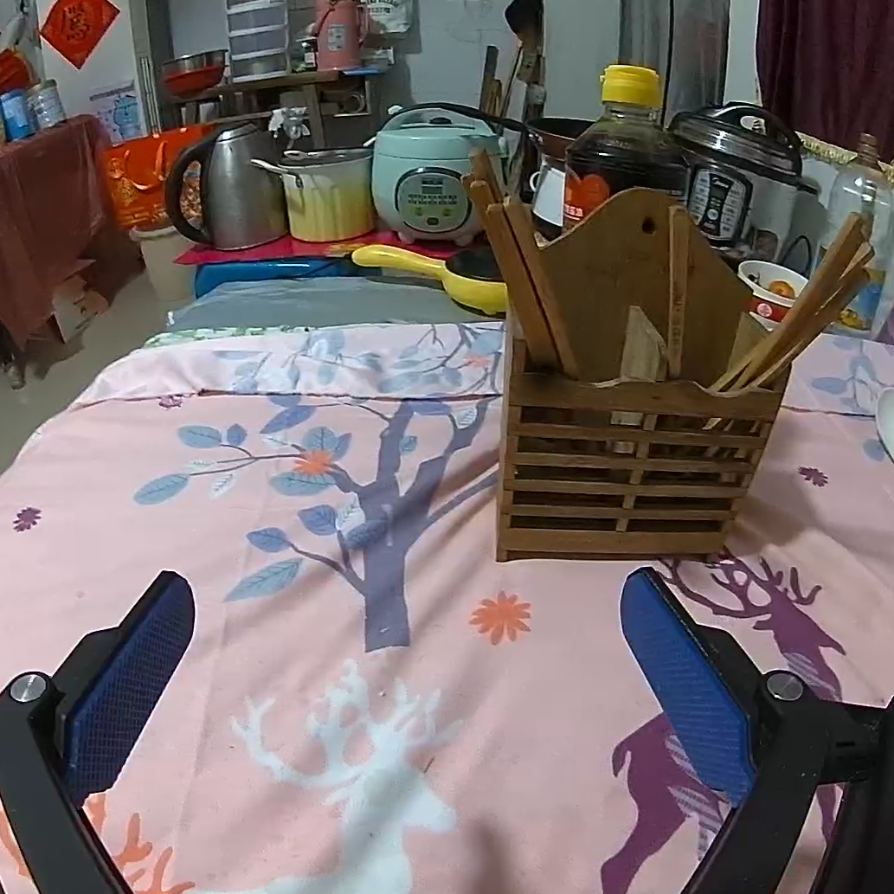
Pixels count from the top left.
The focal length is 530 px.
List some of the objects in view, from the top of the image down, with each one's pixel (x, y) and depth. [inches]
bottle with yellow cap: [629, 146]; 9.6 in
light green rice cooker: [421, 164]; 28.3 in
yellow pot: [328, 193]; 31.3 in
stainless steel kettle: [244, 204]; 32.4 in
yellow frying pan: [472, 277]; 23.6 in
wooden chopstick: [675, 334]; 8.0 in
wooden utensil holder: [610, 469]; 10.2 in

